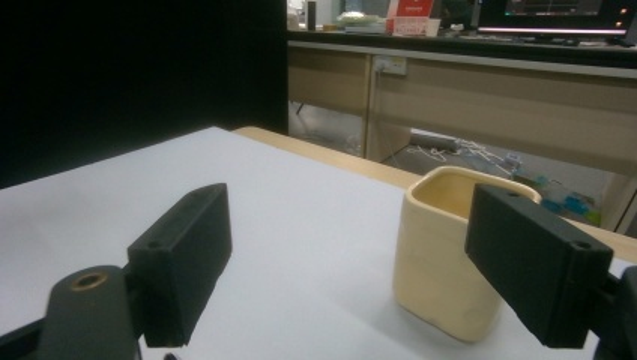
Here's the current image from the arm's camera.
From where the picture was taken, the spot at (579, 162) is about 1301 millimetres away.
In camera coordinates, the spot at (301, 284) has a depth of 310 millimetres.
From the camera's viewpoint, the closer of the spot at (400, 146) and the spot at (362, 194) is the spot at (362, 194).
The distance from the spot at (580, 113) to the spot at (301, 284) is 1415 millimetres.
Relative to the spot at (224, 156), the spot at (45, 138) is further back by 208 millimetres.
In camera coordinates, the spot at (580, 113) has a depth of 1232 millimetres.
